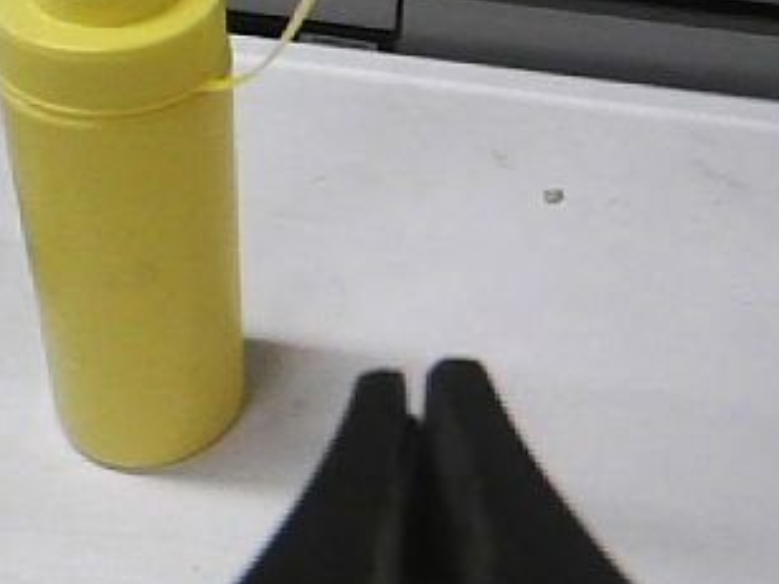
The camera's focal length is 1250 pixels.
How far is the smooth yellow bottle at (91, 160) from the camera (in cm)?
32.7
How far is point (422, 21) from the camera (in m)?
0.60
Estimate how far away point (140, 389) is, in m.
0.38
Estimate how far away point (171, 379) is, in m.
0.38
